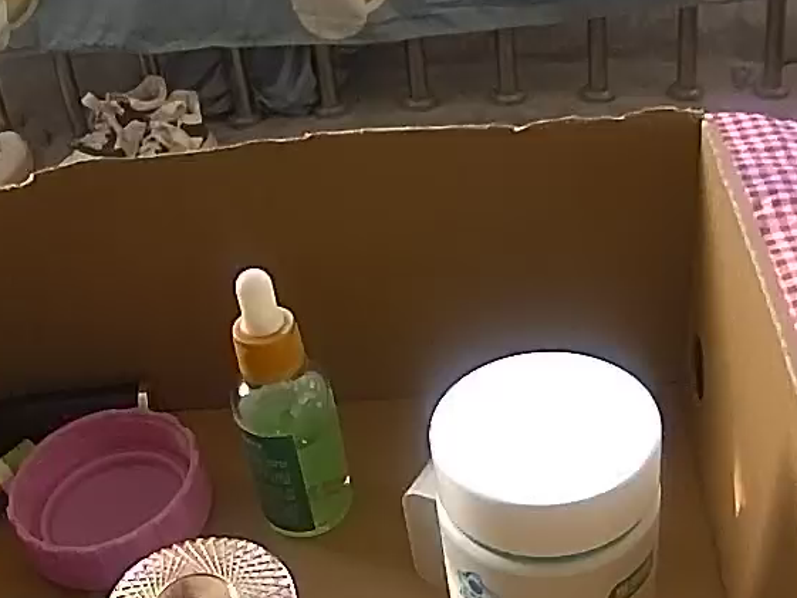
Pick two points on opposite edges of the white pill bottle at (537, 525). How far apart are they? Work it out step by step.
True size: about 4.7 cm
Opposite edges: (441, 535), (659, 514)
Size in the image = sqrt((659 - 441)^2 + (535 - 514)^2) = 219 px
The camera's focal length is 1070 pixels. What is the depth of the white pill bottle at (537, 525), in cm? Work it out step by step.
Distance from the camera = focal length * true size / size in the image = 1070 * 4.7 / 219 = 23.0 cm
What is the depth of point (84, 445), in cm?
36.5
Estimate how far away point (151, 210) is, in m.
0.347
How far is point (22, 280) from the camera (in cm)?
36.6
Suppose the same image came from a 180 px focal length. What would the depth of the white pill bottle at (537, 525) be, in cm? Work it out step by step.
Distance from the camera = focal length * true size / size in the image = 180 * 4.7 / 219 = 3.9 cm
